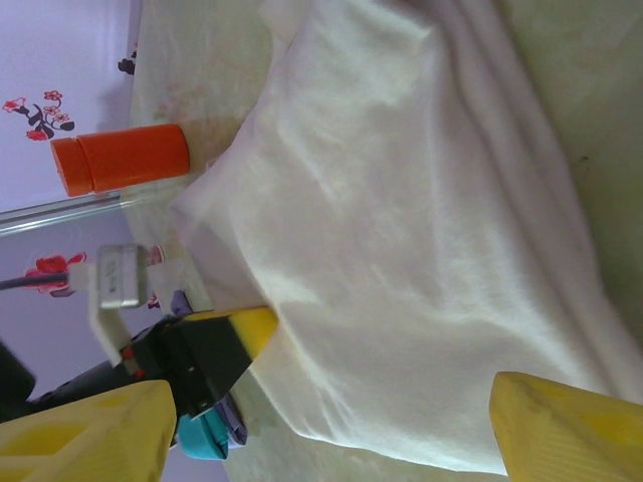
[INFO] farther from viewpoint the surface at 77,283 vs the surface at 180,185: surface at 180,185
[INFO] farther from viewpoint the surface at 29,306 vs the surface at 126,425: surface at 29,306
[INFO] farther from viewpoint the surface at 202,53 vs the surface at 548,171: surface at 202,53
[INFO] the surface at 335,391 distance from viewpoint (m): 0.24
